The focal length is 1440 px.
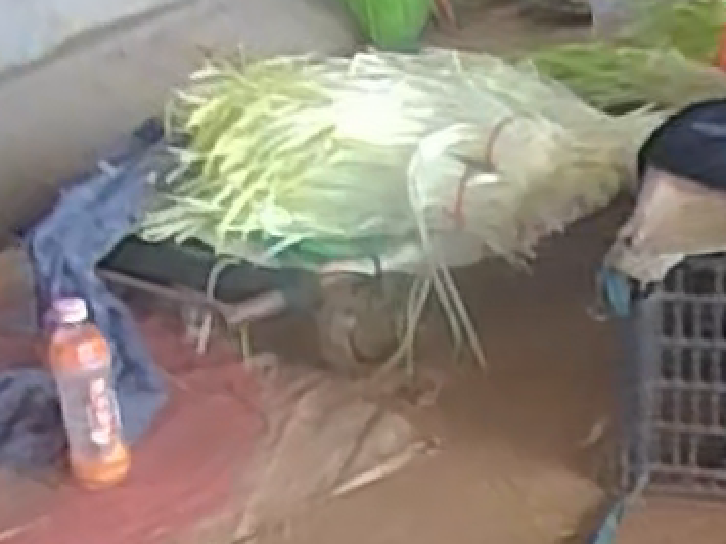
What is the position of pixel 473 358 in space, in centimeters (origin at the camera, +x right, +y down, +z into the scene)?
(14.2, 11.2, 184.8)

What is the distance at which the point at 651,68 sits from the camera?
2489 millimetres

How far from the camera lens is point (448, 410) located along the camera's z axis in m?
1.81

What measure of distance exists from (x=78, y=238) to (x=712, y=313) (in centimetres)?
82.4

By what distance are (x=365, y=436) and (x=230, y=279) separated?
0.32m

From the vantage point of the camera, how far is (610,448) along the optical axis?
5.359 feet

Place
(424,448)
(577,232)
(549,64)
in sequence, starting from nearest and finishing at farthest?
1. (424,448)
2. (577,232)
3. (549,64)

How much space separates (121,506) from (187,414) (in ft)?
0.79

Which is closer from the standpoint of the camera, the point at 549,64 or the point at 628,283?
the point at 628,283

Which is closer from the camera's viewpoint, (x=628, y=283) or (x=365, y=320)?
(x=628, y=283)

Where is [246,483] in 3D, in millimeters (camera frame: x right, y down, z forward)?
(-134, 244, 1674)

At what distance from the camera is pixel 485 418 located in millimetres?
1773

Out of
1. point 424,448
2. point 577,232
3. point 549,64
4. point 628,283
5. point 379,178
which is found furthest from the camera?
point 549,64

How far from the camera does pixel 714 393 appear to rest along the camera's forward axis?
1.55 m

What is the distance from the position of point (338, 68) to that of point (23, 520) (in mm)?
740

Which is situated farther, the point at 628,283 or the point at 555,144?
the point at 555,144

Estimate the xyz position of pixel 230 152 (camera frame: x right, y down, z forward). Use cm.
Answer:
(-17.7, -16.0, 196.0)

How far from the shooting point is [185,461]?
175.4 centimetres

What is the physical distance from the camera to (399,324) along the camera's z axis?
74.29 inches

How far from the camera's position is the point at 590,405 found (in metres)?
1.67

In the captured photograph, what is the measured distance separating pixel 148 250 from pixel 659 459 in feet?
2.54

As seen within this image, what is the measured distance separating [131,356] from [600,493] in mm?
659

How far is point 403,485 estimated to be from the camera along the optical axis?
1.67 m
